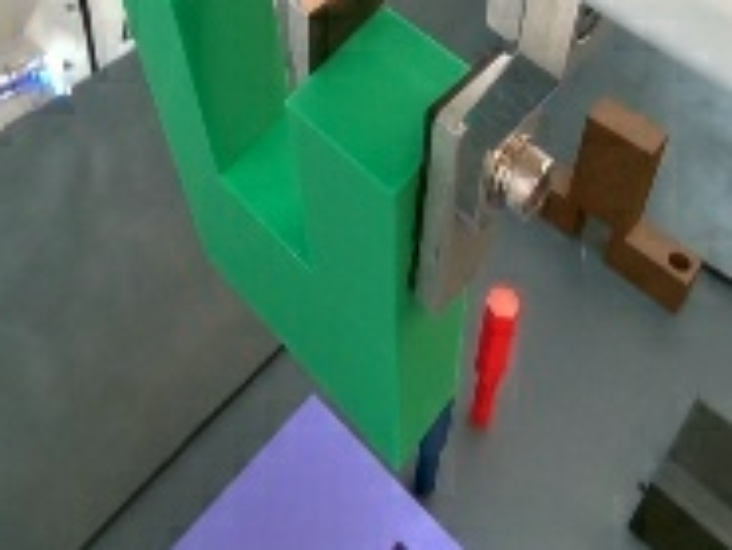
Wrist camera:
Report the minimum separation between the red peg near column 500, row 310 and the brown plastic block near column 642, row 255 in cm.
17.9
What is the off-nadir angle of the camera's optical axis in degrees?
47
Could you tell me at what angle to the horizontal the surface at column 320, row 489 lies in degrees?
0
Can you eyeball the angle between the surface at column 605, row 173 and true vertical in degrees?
2
